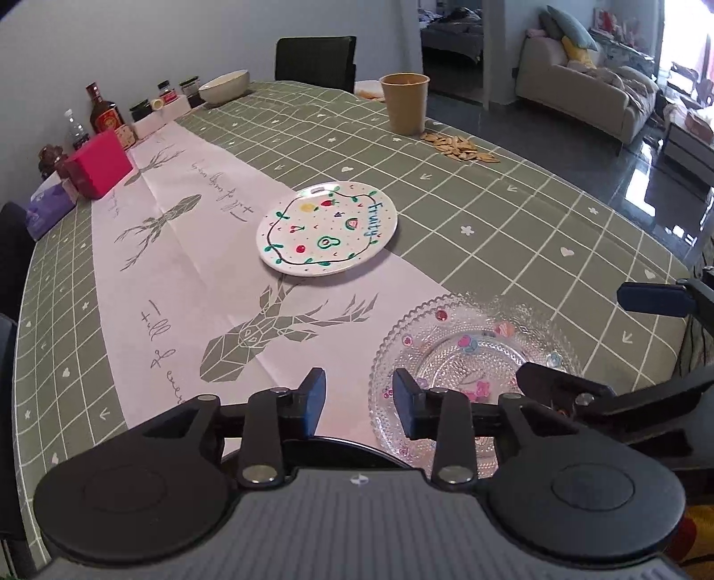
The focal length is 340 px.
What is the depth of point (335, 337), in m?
0.259
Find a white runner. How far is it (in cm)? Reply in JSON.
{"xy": [179, 271], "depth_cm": 33.8}
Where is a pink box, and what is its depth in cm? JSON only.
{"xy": [95, 167], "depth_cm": 50.4}
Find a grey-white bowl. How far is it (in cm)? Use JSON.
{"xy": [231, 85], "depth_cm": 69.1}
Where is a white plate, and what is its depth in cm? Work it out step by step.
Location: (333, 226)
Edge pixels: (257, 247), (395, 210)
Apparent span = √((395 - 257)² + (247 - 210)²) = 143 px
Physical span ≈ 14.3 cm
Depth = focal length · physical span / apparent span = 340 · 14.3 / 143 = 34.0 cm
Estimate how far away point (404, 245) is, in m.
0.312
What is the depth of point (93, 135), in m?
0.666
